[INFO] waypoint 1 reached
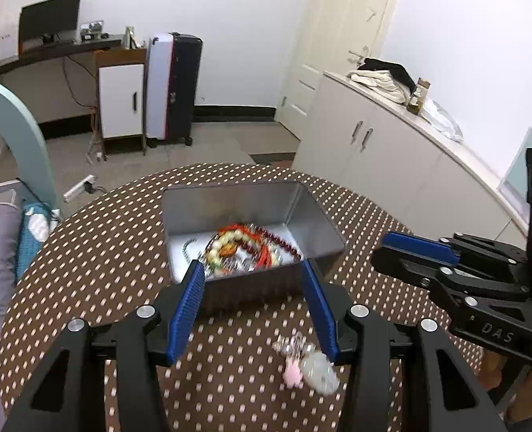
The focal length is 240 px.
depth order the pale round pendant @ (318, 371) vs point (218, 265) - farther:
point (218, 265)
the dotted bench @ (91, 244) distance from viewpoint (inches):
8.0
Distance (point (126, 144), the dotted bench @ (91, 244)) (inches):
63.9
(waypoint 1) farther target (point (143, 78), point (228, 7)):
point (228, 7)
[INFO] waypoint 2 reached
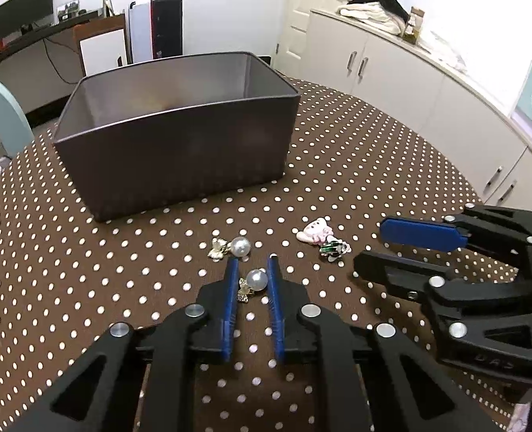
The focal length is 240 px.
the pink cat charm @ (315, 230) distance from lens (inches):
5.9
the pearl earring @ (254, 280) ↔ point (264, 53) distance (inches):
97.2
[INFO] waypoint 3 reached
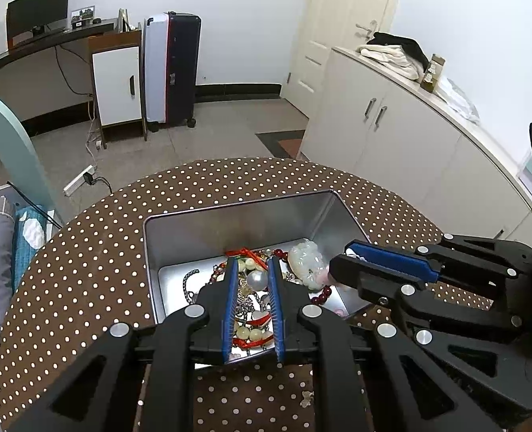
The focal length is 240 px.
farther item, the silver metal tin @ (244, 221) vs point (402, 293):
silver metal tin @ (244, 221)
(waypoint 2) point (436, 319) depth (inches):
2.9
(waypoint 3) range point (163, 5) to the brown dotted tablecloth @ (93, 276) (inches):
76.2
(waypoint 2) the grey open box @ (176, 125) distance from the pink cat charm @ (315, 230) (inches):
3.9
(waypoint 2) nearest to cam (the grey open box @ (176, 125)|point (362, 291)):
grey open box @ (176, 125)
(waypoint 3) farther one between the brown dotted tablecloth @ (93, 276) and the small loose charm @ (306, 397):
brown dotted tablecloth
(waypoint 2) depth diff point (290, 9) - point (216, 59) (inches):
54.3
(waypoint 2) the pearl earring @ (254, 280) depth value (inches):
4.8
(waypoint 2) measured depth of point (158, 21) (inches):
38.6
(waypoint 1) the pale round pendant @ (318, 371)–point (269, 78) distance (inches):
94.5
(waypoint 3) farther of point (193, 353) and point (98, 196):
point (98, 196)
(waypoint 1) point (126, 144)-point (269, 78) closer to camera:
point (126, 144)
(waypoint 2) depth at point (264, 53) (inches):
78.9
